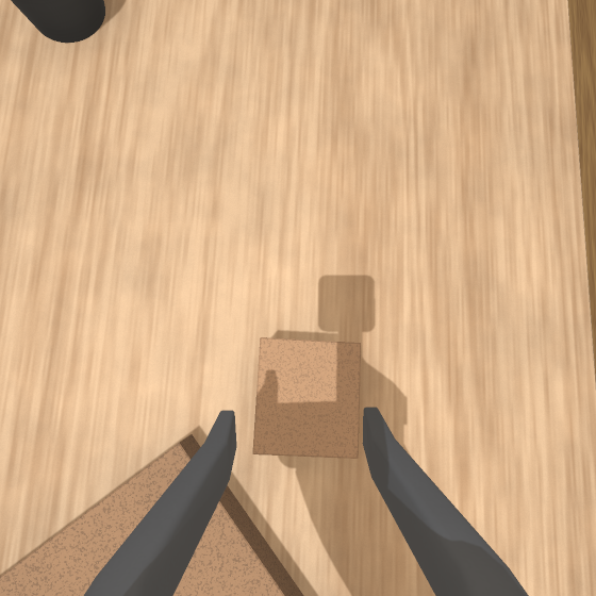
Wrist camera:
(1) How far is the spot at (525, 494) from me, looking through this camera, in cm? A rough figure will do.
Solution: ~33 cm
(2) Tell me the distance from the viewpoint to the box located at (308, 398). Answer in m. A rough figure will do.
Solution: ~0.25 m
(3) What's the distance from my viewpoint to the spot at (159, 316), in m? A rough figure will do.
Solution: ~0.33 m
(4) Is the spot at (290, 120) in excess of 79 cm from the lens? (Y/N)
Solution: N
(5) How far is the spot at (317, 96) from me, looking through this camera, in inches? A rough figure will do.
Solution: ~15 in
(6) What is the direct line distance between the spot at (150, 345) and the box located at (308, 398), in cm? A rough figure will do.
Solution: ~14 cm
